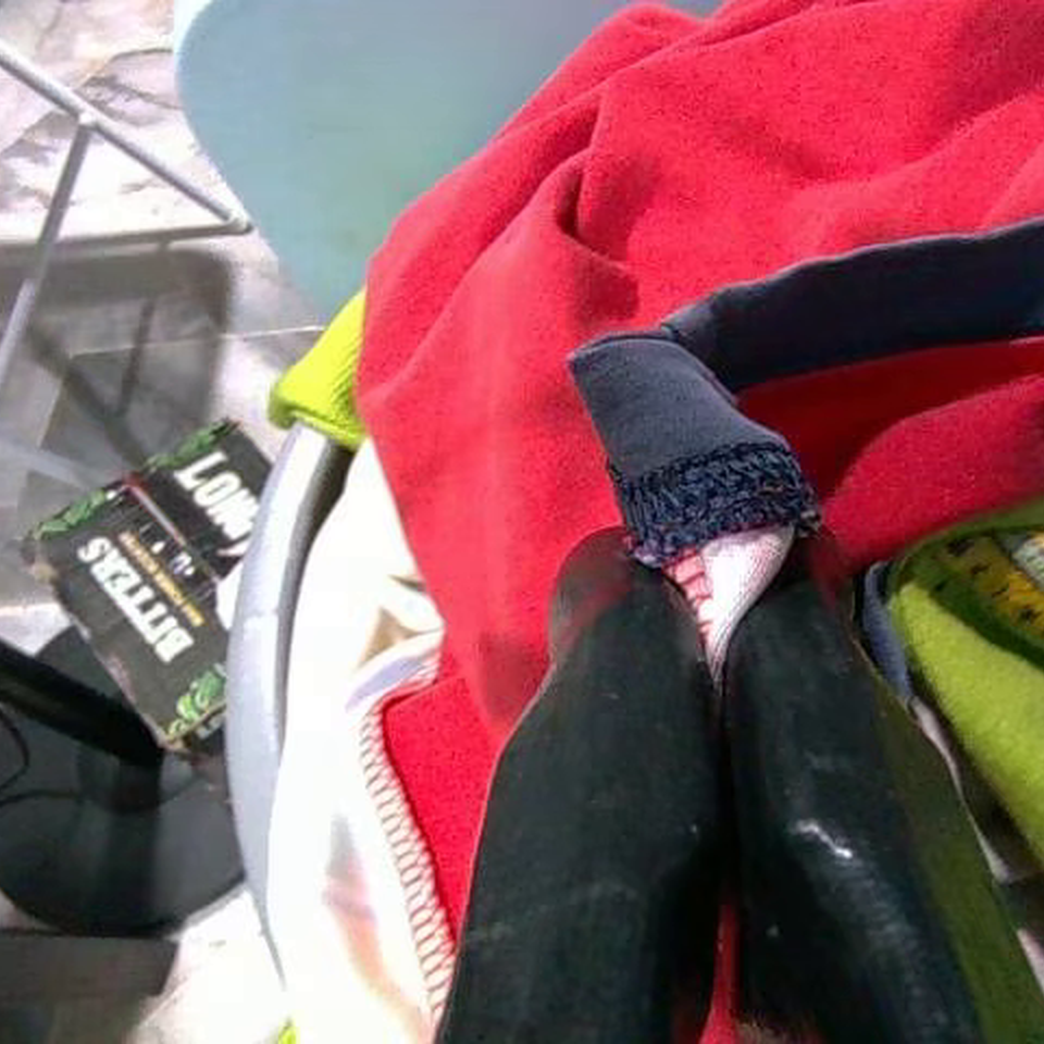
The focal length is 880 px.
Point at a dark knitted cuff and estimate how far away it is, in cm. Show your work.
Position in the image: (740, 488)
Edges: (625, 518), (803, 477)
Span in the image = √((803 - 625)² + (518 - 477)²) = 183 px
Real span ≈ 1.6 cm
Depth = focal length × real span / span in the image = 880 × 1.6 / 183 = 7.7 cm
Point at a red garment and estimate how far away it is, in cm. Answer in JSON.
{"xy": [764, 135], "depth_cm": 14.6}
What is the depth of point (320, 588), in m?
0.171
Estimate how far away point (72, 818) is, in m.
0.725
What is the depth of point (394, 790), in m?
0.138
